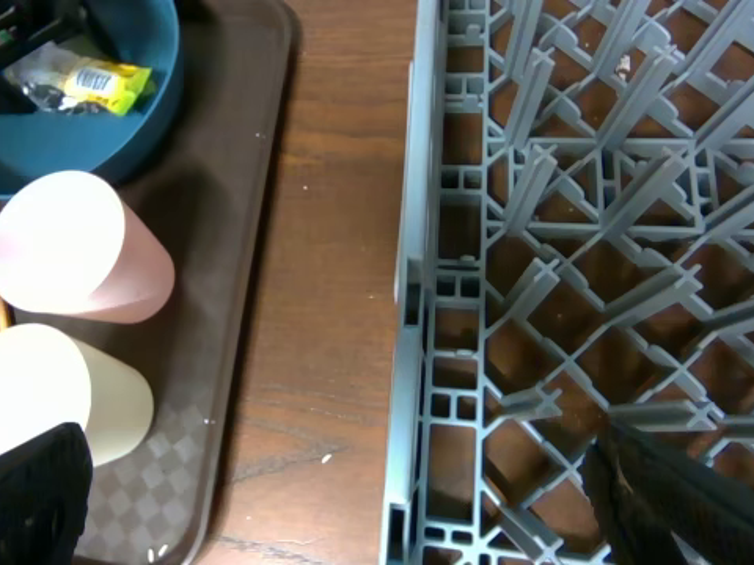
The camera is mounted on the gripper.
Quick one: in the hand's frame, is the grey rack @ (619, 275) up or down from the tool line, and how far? 4.6 cm down
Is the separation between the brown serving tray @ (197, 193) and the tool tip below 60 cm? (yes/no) yes
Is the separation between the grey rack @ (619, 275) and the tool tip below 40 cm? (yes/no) yes
